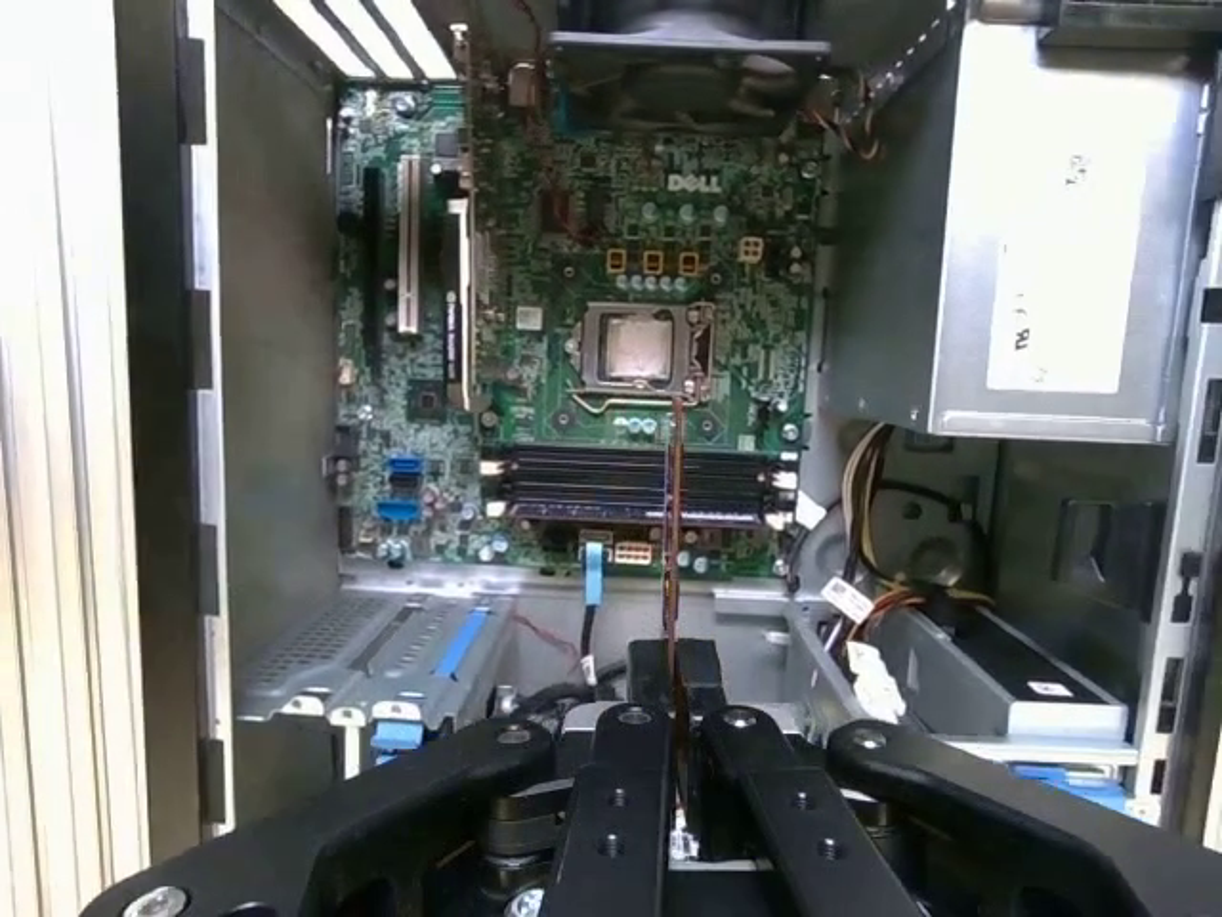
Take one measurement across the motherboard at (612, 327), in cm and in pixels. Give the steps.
Physical span ≈ 24.2 cm
Endpoints: (339, 312), (808, 339)
Span in pixels = sqrt((808 - 339)^2 + (339 - 312)^2) = 470 px
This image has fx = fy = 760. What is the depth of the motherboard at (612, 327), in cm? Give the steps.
Depth = focal length * physical span / span in pixels = 760 * 24.2 / 470 = 39.1 cm
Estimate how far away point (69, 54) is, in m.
0.389
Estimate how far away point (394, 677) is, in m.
0.306
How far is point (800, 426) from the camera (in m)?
0.392
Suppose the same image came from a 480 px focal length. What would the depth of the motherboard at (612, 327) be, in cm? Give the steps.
Depth = focal length * physical span / span in pixels = 480 * 24.2 / 470 = 24.7 cm
